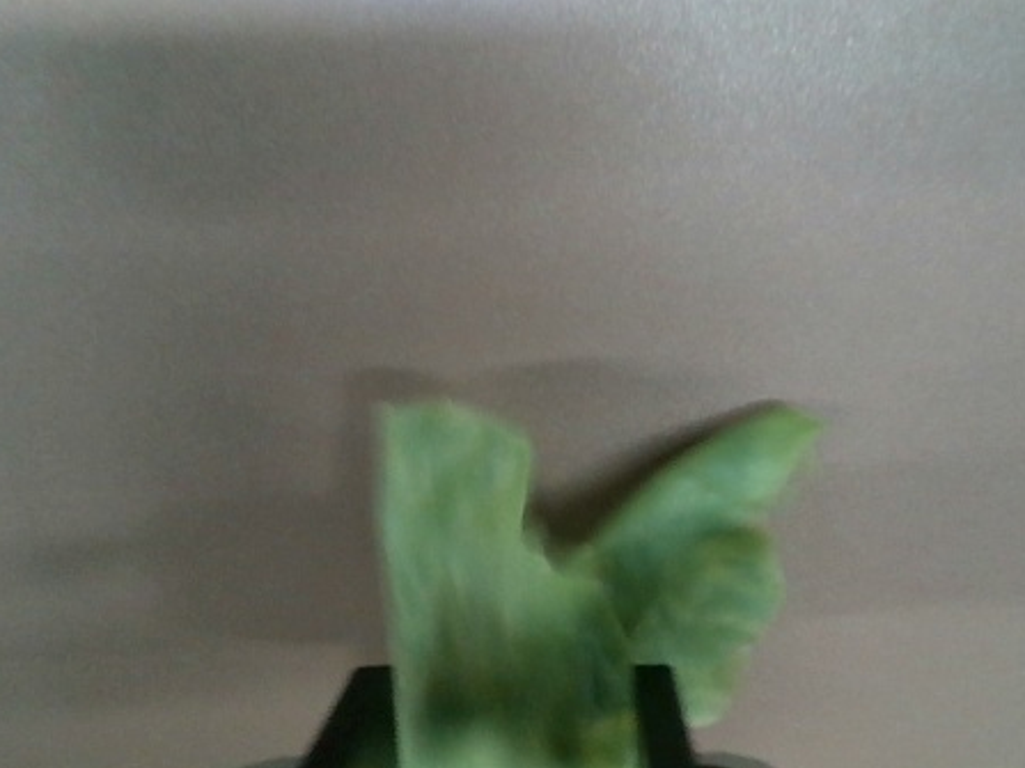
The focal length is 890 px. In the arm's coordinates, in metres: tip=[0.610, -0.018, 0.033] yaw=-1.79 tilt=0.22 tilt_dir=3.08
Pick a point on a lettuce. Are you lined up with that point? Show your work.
Lettuce: pixel (542, 633)
Spot straight below the gripper: (513, 707)
Gap right in the picture ≈ 0.006 m
Gap up in the picture ≈ 0.017 m
Picture right, in the arm's axes = (cos(yaw), sin(yaw)) = (cos(-1.79), sin(-1.79)) = (-0.217, -0.976)
Picture up, in the arm's axes = (-sin(yaw), cos(yaw)) = (0.976, -0.217)
Move = gap right × picture right + gap up × picture up = 0.006 × (-0.217, -0.976) + 0.017 × (0.976, -0.217) = (0.015, -0.010) m
Target = tip + move = (0.610, -0.018) + (0.015, -0.010) = (0.625, -0.028) m
Length of the move = √(0.015² + (-0.010)²) = 0.018 m
Lined up (within 0.02 m)? 0.018 < 0.02, so yes
